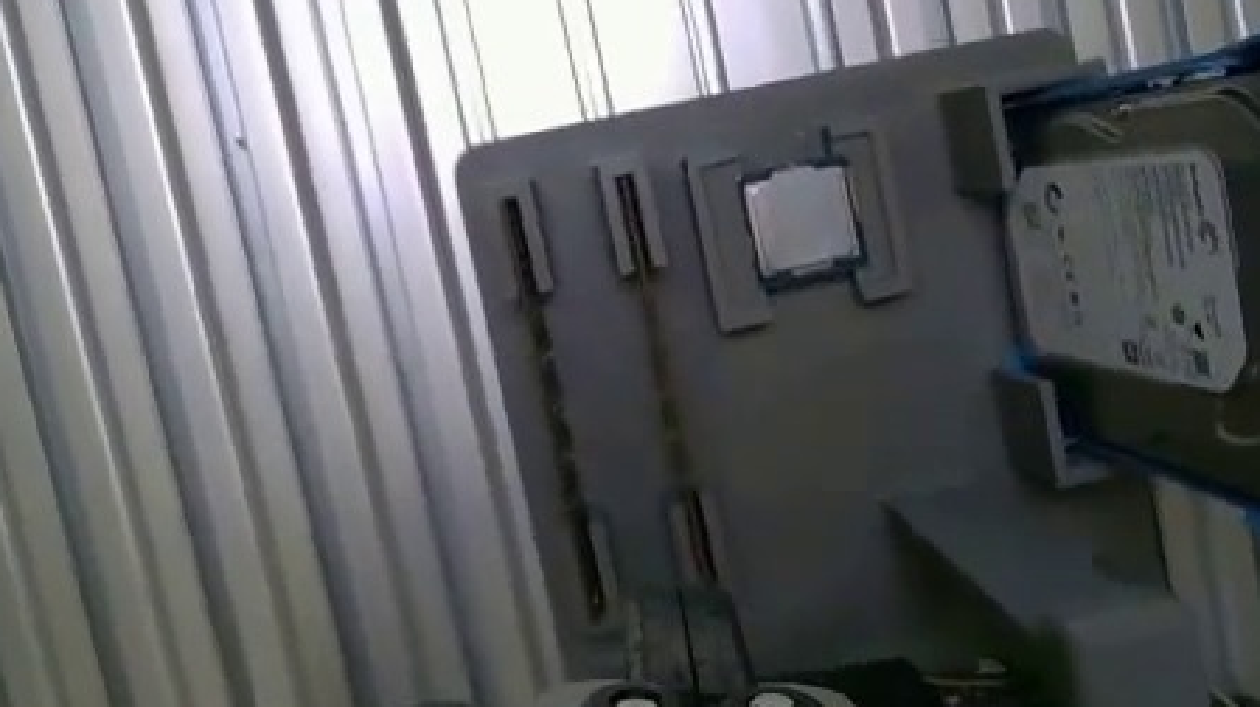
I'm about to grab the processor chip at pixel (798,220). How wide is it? Approximately 3 centimeters.
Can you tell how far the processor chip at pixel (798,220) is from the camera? Approximately 35 centimeters.
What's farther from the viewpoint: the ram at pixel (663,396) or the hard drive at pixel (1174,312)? The ram.
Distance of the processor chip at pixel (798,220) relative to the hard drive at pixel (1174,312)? Approximately 11 centimeters.
